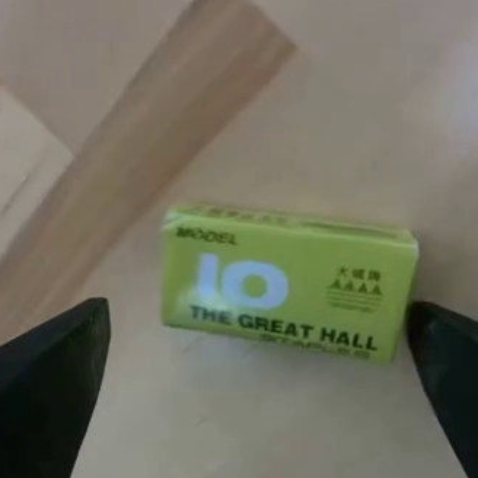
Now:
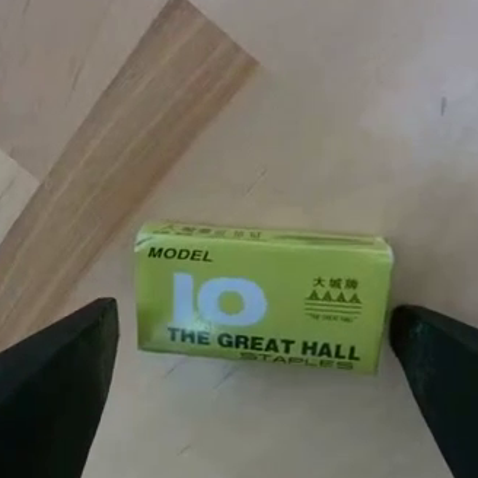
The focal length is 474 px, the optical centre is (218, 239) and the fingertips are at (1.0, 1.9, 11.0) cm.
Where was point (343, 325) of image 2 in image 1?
[363, 315]
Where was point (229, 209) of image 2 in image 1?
[259, 190]
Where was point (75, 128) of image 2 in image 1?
[110, 104]
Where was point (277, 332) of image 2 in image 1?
[297, 318]
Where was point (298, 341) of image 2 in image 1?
[316, 327]
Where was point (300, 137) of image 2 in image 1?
[335, 124]
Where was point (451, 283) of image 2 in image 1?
[477, 278]
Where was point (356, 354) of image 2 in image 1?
[373, 345]
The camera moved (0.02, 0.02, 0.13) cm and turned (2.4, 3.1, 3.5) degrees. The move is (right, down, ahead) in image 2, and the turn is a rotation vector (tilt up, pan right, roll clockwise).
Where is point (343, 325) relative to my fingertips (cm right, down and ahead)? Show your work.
Match in image 1: (363, 315)
Lens distortion: small
Corrected for the turn = (363, 315) rotated by (-2.4, -3.1, -3.5) degrees = (341, 326)
Parallax in x = 341 − 343 = -2 px, too small to triangulate
Estimated depth ≈ 9.2 cm
Right of the camera = (x − centre x) × depth ÷ focal length = (343 − 218) × 9.2 ÷ 474 = 2.4 cm
Down from the camera = (y − centre y) × depth ÷ focal length = (325 − 239) × 9.2 ÷ 474 = 1.7 cm
From the fingertips = (right, down, depth) − fingertips = (2.4, 1.7, 9.2) − (1.0, 1.9, 11.0) = (1.4, -0.2, -1.8) cm
Between the fingers? yes
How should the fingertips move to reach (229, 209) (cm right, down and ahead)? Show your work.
Match in image 1: (259, 190)
Lens distortion: small
Corrected for the turn = (259, 190) rotated by (-2.4, -3.1, -3.5) degrees = (231, 208)
Parallax in x = 231 − 229 = 2 px, too small to triangulate
Estimated depth ≈ 10.0 cm
Right of the camera = (x − centre x) × depth ÷ focal length = (229 − 218) × 10.0 ÷ 474 = 0.2 cm
Down from the camera = (y − centre y) × depth ÷ focal length = (209 − 239) × 10.0 ÷ 474 = -0.6 cm
From the fingertips = (right, down, depth) − fingertips = (0.2, -0.6, 10.0) − (1.0, 1.9, 11.0) = (-0.8, -2.5, -1.0) cm
Between the fingers? no
